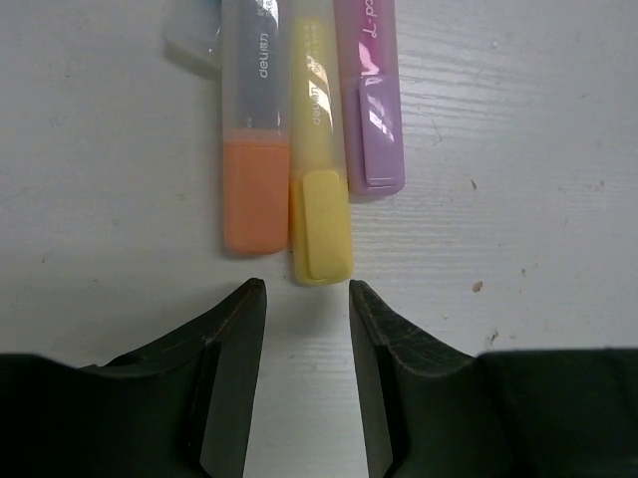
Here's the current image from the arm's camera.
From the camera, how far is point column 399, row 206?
Approx. 0.17 metres.

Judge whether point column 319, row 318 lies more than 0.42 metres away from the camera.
No.

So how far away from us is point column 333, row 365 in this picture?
Approx. 0.17 metres.

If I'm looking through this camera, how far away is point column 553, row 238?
Approx. 0.19 metres.

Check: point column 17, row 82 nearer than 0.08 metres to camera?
No.

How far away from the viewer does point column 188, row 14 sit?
Approx. 0.14 metres.

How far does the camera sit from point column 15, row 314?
Approx. 0.15 metres.

